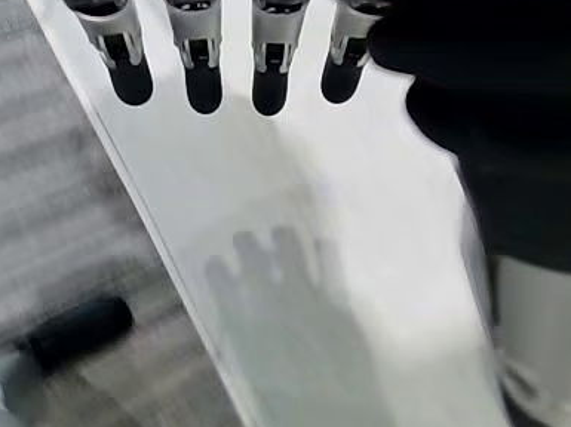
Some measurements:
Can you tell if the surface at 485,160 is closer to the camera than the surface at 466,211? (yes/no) yes
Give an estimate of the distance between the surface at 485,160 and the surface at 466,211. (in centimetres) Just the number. 16.1
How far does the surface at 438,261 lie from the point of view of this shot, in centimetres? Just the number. 22.9
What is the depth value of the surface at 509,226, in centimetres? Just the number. 8.8
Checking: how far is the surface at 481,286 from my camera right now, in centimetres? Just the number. 23.1
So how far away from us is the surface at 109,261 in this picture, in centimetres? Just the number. 61.4
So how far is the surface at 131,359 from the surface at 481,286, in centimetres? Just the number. 50.7
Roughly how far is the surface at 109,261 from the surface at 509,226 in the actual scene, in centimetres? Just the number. 59.8
